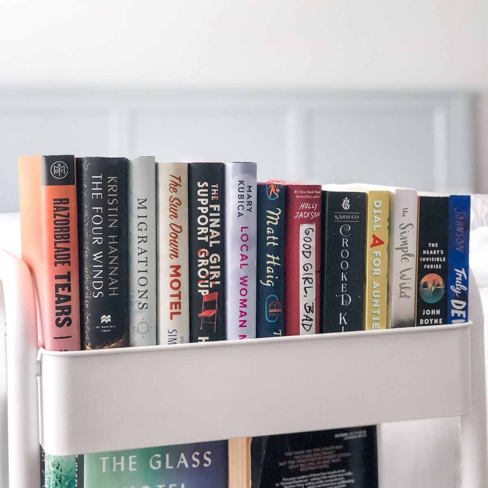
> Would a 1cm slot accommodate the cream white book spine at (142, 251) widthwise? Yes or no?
No.
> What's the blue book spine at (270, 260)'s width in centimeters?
2.4cm.
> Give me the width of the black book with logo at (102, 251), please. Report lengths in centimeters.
3.9cm.
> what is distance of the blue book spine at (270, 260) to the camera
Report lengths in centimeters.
78.8cm.
